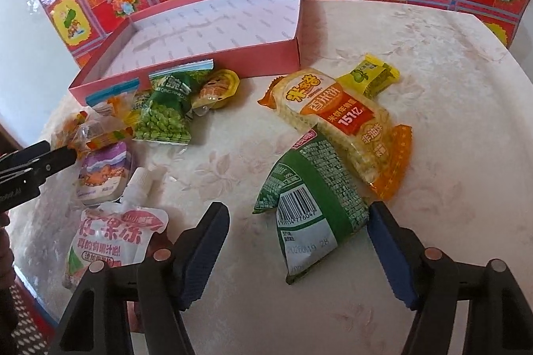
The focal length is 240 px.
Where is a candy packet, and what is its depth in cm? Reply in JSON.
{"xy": [307, 98], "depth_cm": 14.4}
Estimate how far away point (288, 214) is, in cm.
9.9
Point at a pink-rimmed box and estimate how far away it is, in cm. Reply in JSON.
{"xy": [243, 24], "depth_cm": 24.9}
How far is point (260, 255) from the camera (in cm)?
11.6
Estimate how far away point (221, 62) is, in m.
0.177
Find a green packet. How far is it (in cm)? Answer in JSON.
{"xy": [316, 202], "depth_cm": 9.8}
